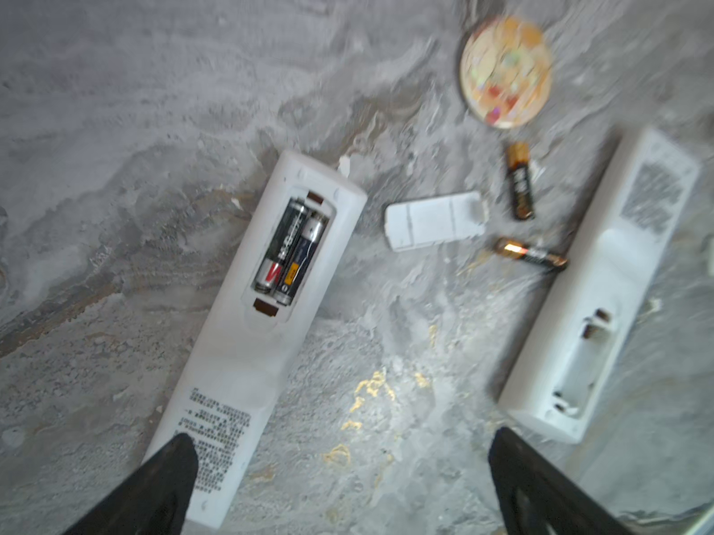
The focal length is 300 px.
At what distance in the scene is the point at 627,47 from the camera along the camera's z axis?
0.667 ft

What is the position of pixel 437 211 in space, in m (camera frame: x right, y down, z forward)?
(0.046, -0.030, 0.179)

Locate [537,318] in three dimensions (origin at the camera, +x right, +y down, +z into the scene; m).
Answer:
(0.111, 0.030, 0.191)

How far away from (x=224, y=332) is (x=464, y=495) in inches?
6.87

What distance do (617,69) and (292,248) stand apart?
230 mm

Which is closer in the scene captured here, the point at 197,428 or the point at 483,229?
the point at 197,428

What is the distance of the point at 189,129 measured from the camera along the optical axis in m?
0.15

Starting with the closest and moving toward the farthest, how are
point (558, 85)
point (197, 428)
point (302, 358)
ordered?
point (197, 428) → point (302, 358) → point (558, 85)

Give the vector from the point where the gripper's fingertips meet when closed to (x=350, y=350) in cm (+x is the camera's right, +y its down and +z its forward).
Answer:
(0.1, -0.8, 8.1)

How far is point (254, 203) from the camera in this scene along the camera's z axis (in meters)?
0.16

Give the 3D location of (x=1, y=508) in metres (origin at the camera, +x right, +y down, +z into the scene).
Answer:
(-0.183, 0.115, 0.141)

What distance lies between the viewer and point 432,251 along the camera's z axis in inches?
7.15

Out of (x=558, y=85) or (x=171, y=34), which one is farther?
(x=558, y=85)

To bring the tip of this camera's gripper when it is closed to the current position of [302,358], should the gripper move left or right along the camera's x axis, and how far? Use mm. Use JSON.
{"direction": "left", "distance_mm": 26}

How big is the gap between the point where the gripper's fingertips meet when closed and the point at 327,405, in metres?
0.08

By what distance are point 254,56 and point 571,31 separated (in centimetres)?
19.2

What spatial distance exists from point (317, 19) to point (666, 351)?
0.30 meters

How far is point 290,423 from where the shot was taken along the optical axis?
0.17 m

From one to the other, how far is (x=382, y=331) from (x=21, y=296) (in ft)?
0.61

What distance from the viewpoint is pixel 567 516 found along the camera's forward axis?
0.210 feet

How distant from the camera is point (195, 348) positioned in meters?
0.14

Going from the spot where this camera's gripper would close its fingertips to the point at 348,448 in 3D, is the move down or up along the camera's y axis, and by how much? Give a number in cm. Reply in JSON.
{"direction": "down", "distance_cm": 4.6}

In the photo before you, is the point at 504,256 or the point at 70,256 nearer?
the point at 70,256

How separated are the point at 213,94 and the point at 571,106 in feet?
0.70

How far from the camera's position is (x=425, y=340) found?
0.18 m

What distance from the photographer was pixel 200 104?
0.16 metres

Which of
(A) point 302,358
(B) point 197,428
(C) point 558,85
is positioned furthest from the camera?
(C) point 558,85
